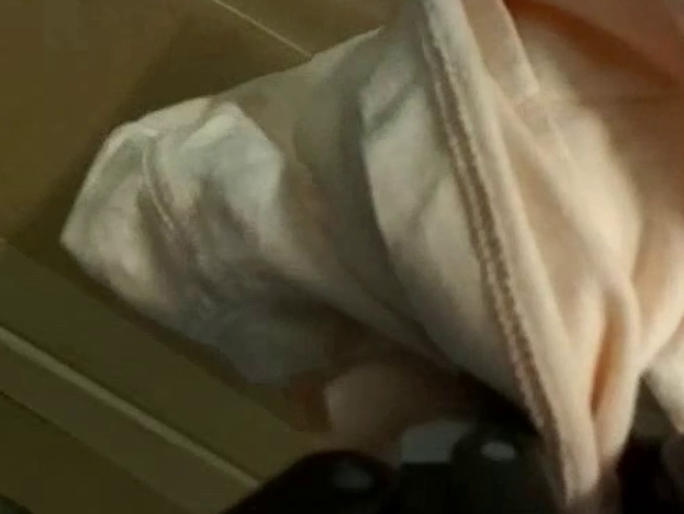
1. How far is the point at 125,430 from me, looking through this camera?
47.4 cm.
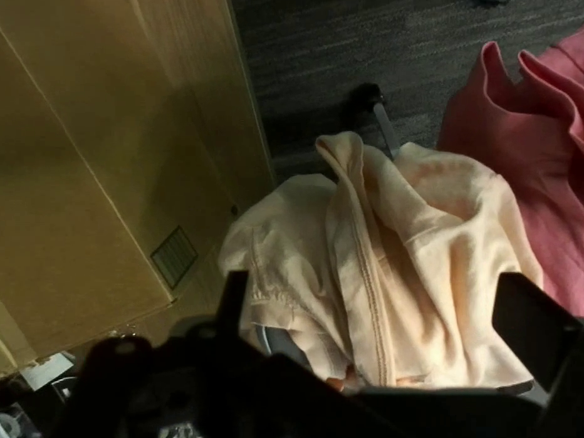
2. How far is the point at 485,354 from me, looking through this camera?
27.6 cm.
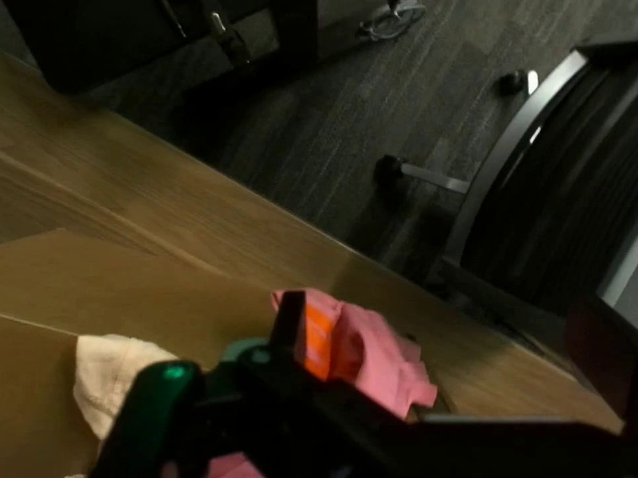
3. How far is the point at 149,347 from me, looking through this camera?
35.7 cm.
